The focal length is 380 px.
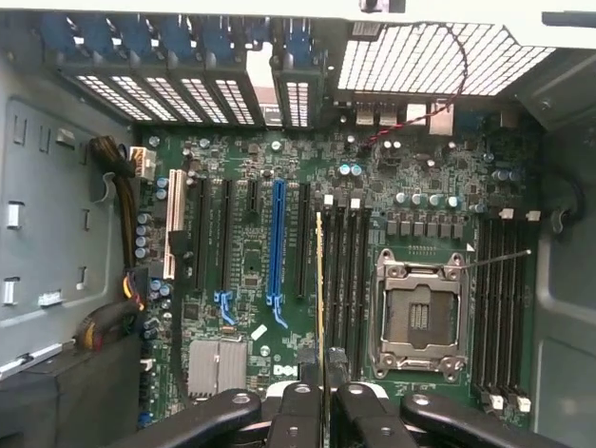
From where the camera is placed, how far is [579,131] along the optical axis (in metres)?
0.255

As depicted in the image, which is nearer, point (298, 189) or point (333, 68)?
point (333, 68)

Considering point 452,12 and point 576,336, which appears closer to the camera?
point 452,12

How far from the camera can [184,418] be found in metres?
0.089

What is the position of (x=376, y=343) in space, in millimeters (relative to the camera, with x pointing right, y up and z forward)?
(62, -95, 294)

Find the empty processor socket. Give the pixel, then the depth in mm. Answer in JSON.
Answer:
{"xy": [418, 315], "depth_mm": 294}

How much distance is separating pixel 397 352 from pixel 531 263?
12.9 cm

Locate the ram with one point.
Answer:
[321, 282]

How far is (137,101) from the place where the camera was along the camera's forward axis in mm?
252

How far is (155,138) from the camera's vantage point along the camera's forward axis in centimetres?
30.5

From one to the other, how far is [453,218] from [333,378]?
21.3 cm

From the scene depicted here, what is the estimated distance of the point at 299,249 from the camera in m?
0.295

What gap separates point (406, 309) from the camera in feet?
0.965

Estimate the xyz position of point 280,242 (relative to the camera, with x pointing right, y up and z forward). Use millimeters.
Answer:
(-13, -14, 294)

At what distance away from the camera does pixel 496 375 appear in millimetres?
292

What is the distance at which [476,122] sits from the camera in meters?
0.297

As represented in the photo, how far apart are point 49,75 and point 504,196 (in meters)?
0.322

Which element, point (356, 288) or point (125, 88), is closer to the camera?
point (125, 88)

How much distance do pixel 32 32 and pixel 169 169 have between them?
13.0cm
